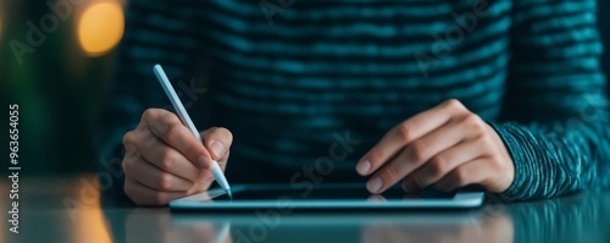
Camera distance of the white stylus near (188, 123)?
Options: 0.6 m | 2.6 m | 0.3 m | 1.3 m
1.3 m
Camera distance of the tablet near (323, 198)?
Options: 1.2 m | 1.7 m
1.2 m
